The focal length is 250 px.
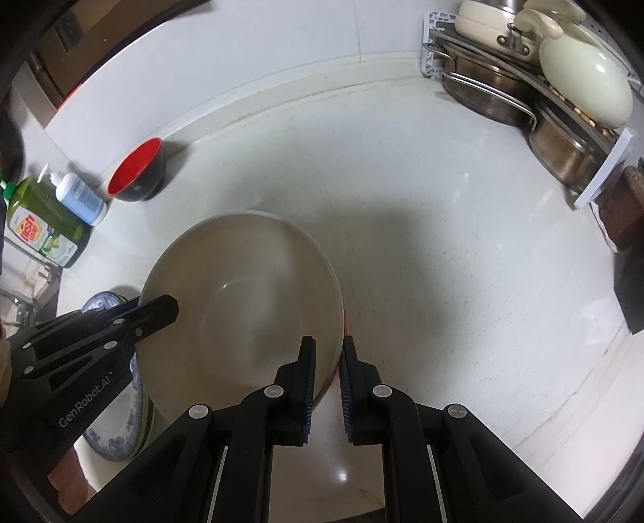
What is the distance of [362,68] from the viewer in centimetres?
32.9

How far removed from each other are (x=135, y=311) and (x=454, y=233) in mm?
264

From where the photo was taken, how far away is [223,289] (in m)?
0.151

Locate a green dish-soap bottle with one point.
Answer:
(44, 225)

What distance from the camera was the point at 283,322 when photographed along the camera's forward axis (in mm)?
148

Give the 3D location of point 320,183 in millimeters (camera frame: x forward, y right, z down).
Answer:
(265, -5, -104)

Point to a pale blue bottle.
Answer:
[81,199]

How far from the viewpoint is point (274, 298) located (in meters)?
0.149

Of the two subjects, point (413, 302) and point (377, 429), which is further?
point (413, 302)

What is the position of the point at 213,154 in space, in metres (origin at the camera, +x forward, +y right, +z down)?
(0.325, -0.174, -0.191)

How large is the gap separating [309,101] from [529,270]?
409mm

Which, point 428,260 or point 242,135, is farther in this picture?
point 242,135

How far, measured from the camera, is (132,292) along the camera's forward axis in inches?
9.83

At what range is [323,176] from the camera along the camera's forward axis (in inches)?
10.61

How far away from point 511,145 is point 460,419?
0.404 meters

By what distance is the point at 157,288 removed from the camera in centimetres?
12.7

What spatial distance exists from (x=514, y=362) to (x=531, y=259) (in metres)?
0.112

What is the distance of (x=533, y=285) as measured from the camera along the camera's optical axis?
0.186 m

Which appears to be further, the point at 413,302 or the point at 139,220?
the point at 139,220
